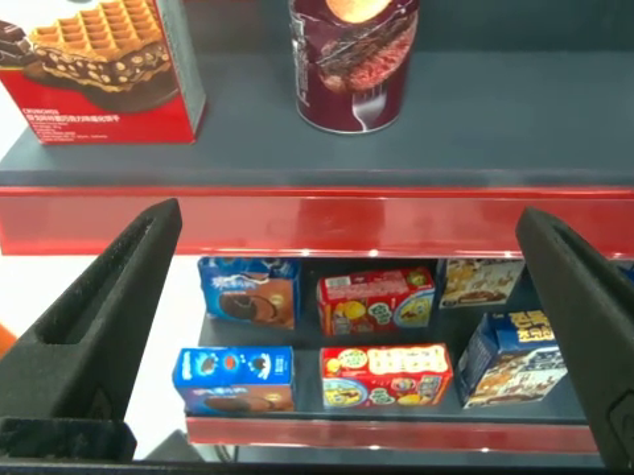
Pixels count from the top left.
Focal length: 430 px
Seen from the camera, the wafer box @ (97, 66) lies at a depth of 22.1 centimetres.
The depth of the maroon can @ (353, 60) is 22.3 centimetres.
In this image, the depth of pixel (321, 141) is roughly 25.0 centimetres.
